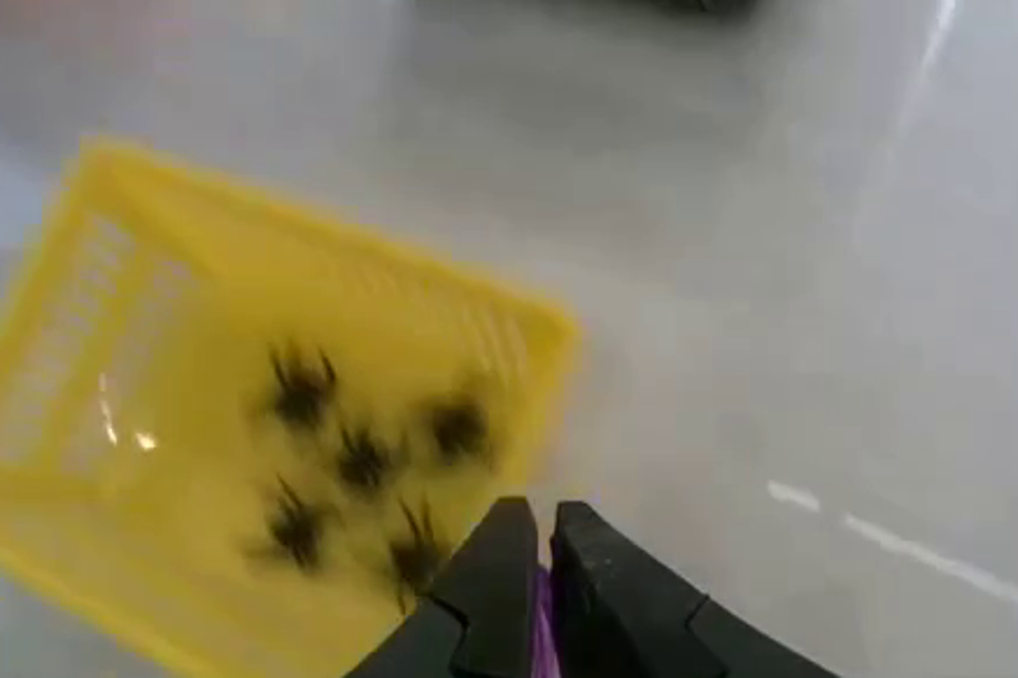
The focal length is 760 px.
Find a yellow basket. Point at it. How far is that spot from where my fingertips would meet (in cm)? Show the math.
Where the fingertips would meet: pixel (559, 547), depth ≈ 10.9 cm
Yellow basket: pixel (112, 455), depth ≈ 24.6 cm
Forward = object depth - fingertip depth = 24.6 - 10.9 = 13.7 cm
Right of the fingertips ≈ -13.1 cm
Down from the fingertips ≈ -0.6 cm
Straight-line distance = √(forward² + right² + down²) = √(13.7² + (-13.1)² + (-0.6)²) = 19.0 cm
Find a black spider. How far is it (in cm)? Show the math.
Location: (306, 385)
Edge pixels: (301, 430), (304, 362)
Size in the image = √((304 - 301)² + (430 - 362)²) = 68 px
Real size ≈ 2.1 cm
Depth = focal length · real size / size in the image = 760 · 2.1 / 68 = 23.5 cm
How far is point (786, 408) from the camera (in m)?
0.21
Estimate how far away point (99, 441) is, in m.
0.24
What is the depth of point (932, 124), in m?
0.22
